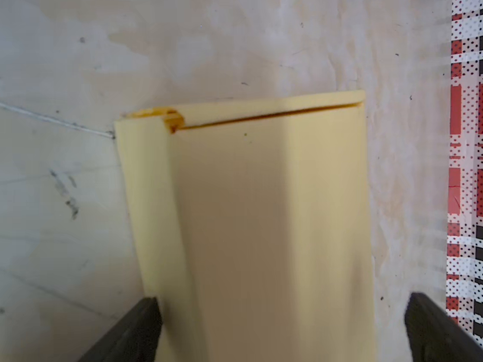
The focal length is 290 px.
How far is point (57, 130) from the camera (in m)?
0.091
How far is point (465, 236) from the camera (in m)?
0.444
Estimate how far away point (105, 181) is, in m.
0.102
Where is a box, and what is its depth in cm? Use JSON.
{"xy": [264, 234], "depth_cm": 10.0}
